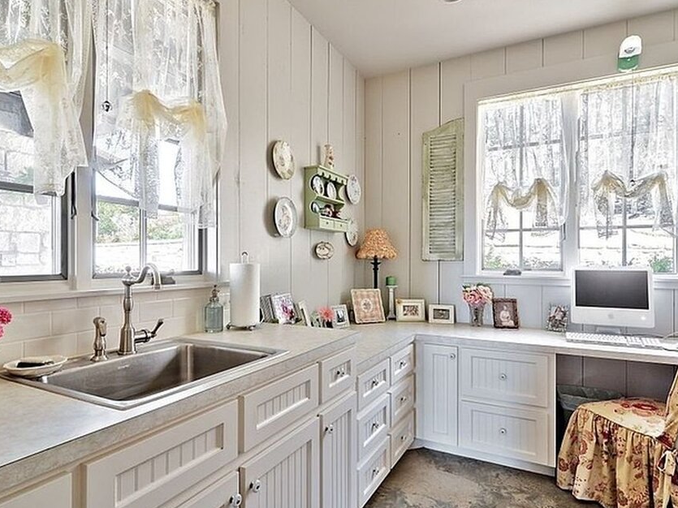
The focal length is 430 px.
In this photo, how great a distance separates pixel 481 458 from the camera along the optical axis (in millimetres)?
2710

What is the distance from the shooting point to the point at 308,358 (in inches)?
60.3

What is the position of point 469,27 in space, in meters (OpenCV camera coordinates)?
(0.84, -1.47, 2.80)

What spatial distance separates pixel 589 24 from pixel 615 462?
8.51 feet

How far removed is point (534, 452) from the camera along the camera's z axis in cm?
254

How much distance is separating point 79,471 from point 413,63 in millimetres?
3325

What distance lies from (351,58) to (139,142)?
7.13 feet

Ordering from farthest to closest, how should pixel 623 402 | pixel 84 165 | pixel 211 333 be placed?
pixel 623 402, pixel 211 333, pixel 84 165

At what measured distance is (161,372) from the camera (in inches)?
60.6

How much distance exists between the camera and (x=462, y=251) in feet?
10.6

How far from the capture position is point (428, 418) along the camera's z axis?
2800mm

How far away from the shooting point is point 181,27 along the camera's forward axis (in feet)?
5.68

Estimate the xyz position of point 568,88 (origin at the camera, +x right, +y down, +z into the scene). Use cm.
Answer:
(154, -112, 294)

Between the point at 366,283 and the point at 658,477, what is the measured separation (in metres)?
2.10

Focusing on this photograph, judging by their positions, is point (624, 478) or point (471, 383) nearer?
point (624, 478)

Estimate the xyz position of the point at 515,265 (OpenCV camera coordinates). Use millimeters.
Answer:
(1257, 83, 3127)

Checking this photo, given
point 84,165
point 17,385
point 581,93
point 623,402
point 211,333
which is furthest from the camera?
point 581,93

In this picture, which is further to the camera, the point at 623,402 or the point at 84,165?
the point at 623,402

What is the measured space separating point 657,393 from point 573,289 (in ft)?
2.53

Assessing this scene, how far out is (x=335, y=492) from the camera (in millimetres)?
1740

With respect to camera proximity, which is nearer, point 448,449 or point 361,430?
point 361,430

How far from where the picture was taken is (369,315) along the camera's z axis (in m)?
3.19

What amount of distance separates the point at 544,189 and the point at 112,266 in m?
2.70
